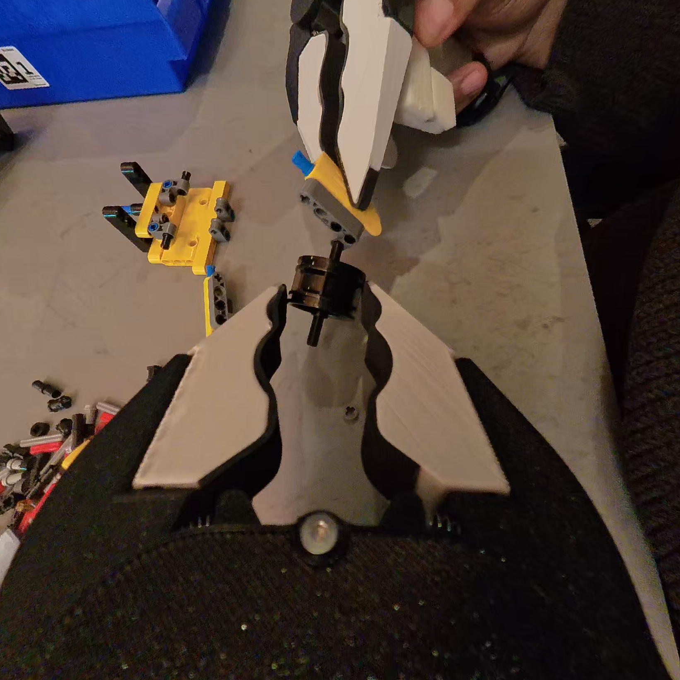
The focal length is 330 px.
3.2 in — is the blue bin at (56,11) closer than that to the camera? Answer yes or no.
no
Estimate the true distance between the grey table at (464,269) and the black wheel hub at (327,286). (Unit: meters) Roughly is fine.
0.09
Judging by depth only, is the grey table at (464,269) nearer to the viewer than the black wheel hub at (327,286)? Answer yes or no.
no
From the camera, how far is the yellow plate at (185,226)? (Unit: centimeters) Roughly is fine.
20
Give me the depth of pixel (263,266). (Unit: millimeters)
197
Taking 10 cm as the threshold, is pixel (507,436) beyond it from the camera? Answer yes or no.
no
